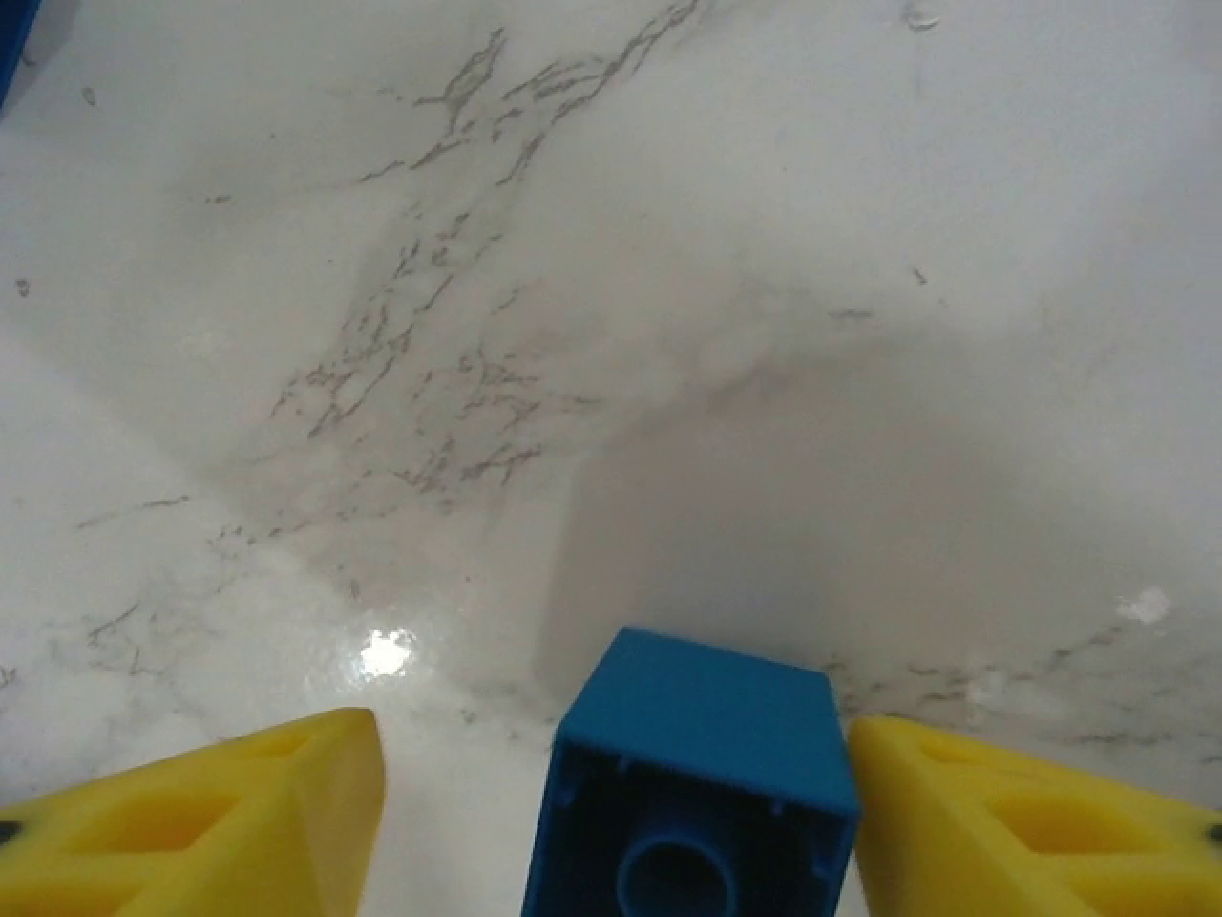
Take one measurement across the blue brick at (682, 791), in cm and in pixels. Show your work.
Physical size ≈ 3.2 cm
Edge pixels: (550, 767), (856, 824)
Size in pixels = √((856 - 550)² + (824 - 767)²) = 311 px
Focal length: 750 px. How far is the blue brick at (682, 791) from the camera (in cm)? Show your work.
Depth = focal length × physical size / size in pixels = 750 × 3.2 / 311 = 7.7 cm
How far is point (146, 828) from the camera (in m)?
0.071
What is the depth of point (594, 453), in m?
0.119
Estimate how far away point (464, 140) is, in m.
0.118
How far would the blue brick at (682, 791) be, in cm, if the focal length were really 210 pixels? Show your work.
Depth = focal length × physical size / size in pixels = 210 × 3.2 / 311 = 2.2 cm
